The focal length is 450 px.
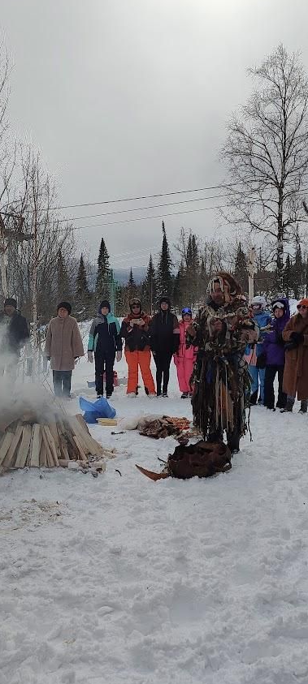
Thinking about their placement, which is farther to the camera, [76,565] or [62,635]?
[76,565]

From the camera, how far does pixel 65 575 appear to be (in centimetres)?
265

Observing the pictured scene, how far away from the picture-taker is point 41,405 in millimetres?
4868

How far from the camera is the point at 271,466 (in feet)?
14.7

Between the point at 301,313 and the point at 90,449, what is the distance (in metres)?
4.07

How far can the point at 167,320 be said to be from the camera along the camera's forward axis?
342 inches

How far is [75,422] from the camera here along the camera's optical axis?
4908 millimetres

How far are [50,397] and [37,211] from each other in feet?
39.0

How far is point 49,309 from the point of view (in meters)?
18.6

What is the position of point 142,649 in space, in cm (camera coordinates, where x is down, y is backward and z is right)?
(142, -209, -5)

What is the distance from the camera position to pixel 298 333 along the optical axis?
22.9ft

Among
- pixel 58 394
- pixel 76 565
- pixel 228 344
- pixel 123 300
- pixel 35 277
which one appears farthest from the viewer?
pixel 123 300

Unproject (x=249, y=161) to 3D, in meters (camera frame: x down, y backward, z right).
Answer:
(-7.07, -17.37, 3.74)

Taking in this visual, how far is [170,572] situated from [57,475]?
6.07 ft

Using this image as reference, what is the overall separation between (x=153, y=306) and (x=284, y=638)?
5817cm

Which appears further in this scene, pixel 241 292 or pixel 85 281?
pixel 85 281

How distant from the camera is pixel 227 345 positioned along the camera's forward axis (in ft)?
14.9

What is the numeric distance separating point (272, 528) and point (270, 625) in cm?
100

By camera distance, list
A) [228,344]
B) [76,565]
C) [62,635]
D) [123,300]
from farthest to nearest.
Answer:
[123,300], [228,344], [76,565], [62,635]

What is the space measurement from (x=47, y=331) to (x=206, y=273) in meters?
44.4

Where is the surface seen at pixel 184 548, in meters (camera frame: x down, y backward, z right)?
(1.35, -2.95, 0.20)

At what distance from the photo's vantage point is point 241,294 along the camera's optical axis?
4.74 m

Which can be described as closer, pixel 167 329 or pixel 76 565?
pixel 76 565
